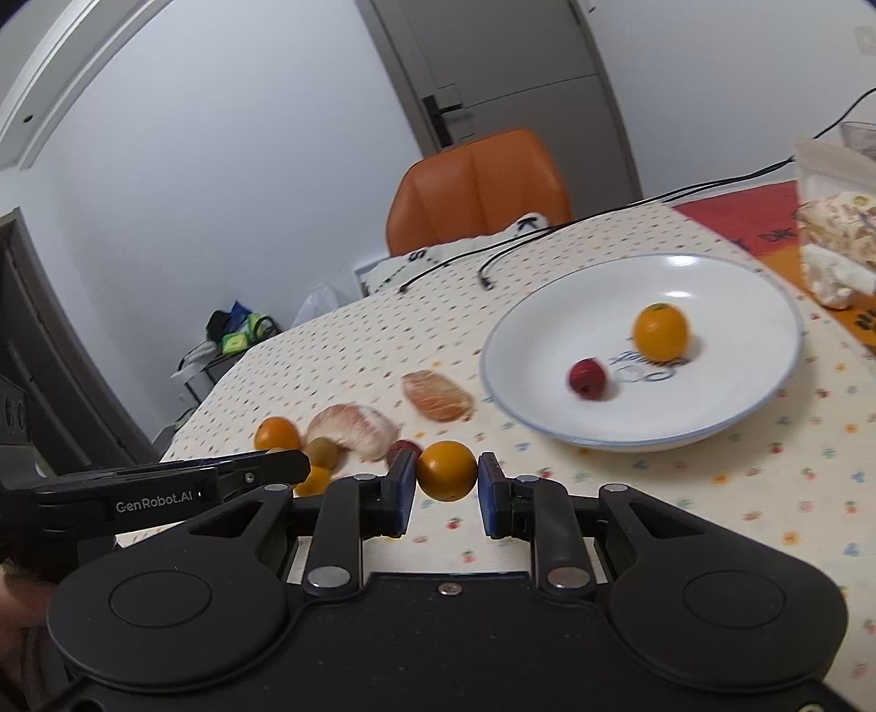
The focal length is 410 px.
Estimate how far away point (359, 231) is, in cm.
173.8
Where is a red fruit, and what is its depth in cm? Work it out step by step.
Location: (587, 378)
Endpoints: (575, 394), (603, 367)
Size in pixels = √((603 - 575)² + (394 - 367)²) = 39 px
Real size ≈ 2.3 cm
Distance = focal length × real size / size in pixels = 410 × 2.3 / 39 = 24.2 cm
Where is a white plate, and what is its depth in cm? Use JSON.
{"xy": [548, 351], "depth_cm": 28.9}
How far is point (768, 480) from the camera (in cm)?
14.6
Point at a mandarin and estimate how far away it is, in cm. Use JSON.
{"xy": [660, 332], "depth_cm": 22.5}
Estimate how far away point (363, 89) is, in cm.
141.2
